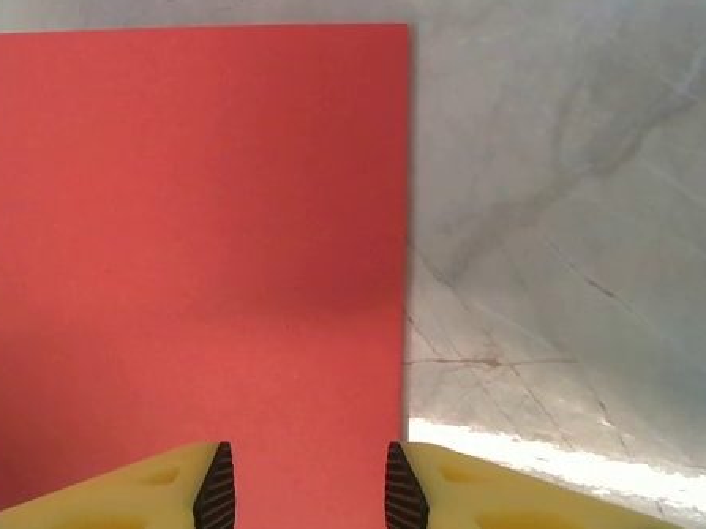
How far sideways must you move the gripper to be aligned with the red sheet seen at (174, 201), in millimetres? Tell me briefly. 28 millimetres left, approximately.
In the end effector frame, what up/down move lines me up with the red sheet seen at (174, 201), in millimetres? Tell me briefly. About 21 millimetres up.
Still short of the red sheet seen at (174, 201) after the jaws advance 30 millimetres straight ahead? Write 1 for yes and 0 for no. 1
